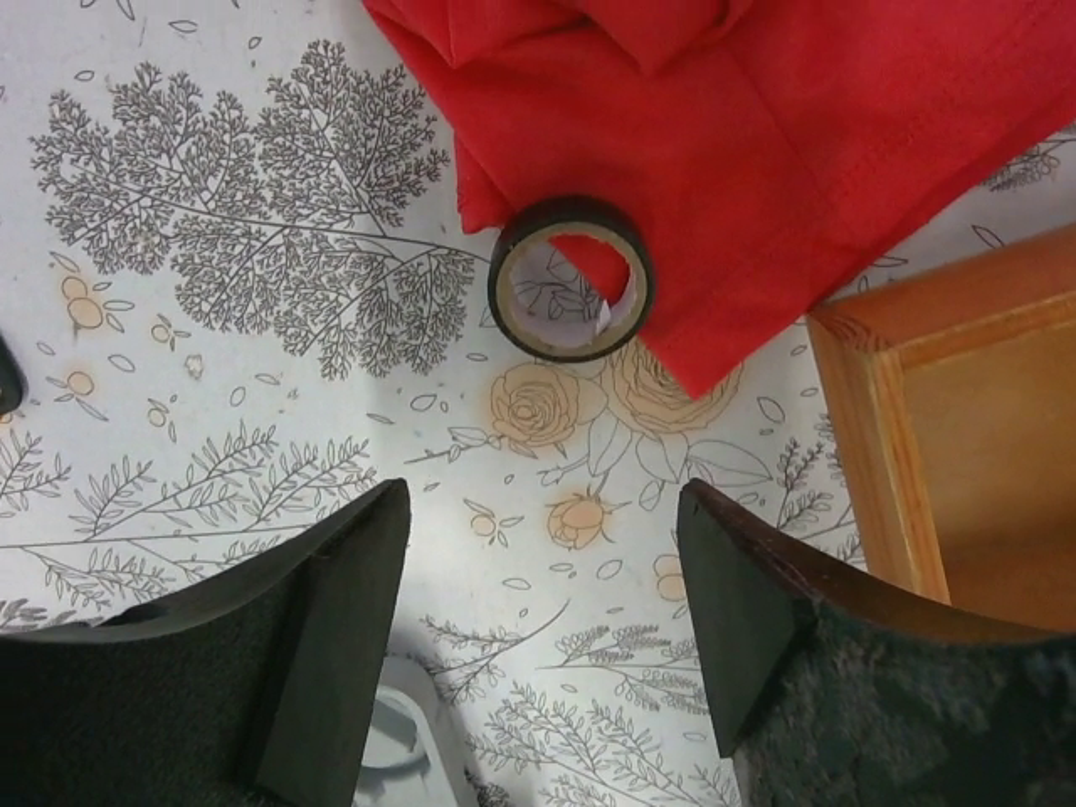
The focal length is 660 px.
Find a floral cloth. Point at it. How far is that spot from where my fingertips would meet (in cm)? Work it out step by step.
Where the fingertips would meet: at (540, 493), depth ≈ 14.9 cm
Floral cloth: at (247, 328), depth ≈ 19.7 cm
Ahead = object depth - fingertip depth = 19.7 - 14.9 = 4.8 cm
Right of the fingertips ≈ -8.8 cm
Down from the fingertips ≈ -4.3 cm
Straight-line distance = √(ahead² + right² + down²) = √(4.8² + (-8.8)² + (-4.3)²) = 10.9 cm
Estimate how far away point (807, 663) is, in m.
0.075
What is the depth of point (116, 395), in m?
0.210
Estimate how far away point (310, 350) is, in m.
0.197
